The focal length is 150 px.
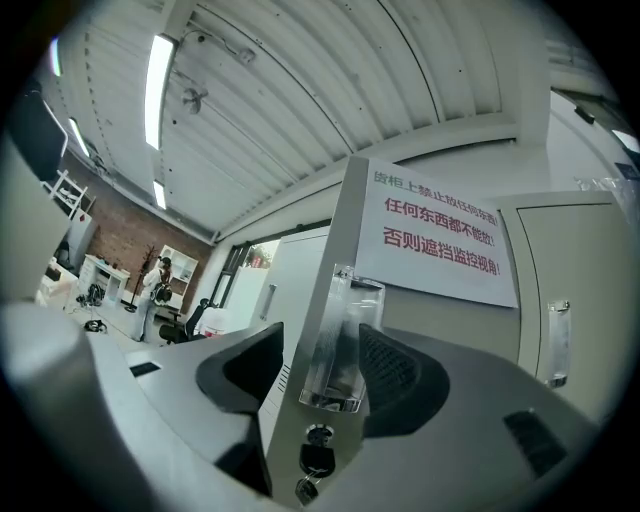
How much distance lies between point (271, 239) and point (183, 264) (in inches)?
121.09

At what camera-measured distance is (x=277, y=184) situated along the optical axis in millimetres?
1763

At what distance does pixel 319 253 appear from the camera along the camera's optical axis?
0.368 metres

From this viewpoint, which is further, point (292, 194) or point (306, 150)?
point (292, 194)

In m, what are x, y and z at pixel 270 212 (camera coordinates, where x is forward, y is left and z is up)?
(2.030, 0.682, 0.578)

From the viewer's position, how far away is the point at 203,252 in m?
3.760

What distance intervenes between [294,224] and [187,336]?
268.1cm

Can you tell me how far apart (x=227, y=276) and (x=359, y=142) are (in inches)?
135.98

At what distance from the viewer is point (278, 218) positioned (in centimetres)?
195.8

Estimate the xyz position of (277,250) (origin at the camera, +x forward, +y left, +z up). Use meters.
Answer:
(0.512, 0.144, 0.011)

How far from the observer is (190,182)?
2005 millimetres

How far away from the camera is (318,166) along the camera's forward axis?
4.577 feet

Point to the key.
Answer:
[318, 461]

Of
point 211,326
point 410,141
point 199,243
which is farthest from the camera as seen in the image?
point 199,243

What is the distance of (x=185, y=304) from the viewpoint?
326.1 cm

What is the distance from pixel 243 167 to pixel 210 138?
0.516m

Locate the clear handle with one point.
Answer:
(340,336)

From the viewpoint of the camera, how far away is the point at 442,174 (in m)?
0.701

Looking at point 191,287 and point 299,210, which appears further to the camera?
point 191,287
